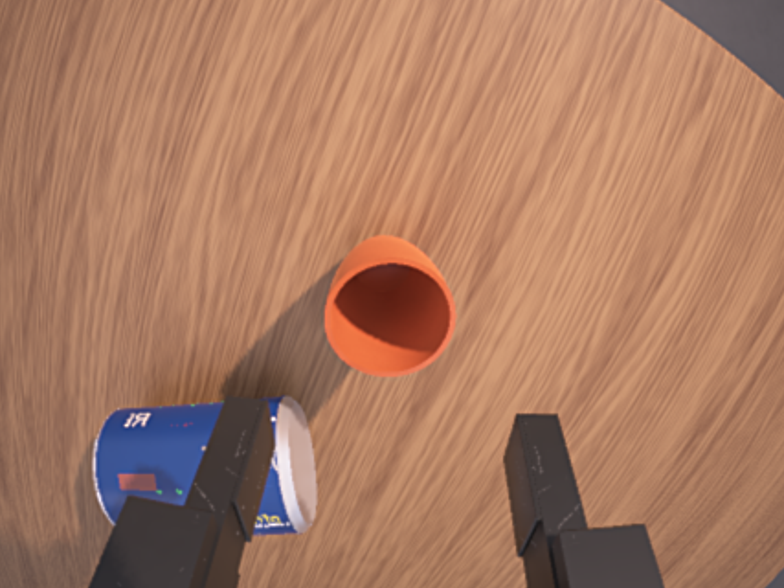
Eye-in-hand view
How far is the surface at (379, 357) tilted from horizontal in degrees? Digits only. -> 87
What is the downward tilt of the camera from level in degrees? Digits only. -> 67
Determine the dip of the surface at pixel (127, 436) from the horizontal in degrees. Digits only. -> 71
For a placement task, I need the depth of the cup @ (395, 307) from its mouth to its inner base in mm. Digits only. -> 63
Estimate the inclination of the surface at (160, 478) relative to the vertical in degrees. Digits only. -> 55
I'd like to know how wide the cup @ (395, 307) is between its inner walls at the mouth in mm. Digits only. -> 46
